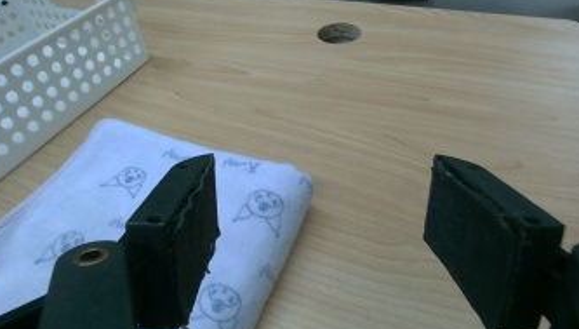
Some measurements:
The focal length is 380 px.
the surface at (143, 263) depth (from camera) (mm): 69
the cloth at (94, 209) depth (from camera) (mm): 238
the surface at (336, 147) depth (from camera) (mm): 296
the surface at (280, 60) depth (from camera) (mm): 395
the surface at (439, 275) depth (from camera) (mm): 216
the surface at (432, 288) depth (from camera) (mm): 211
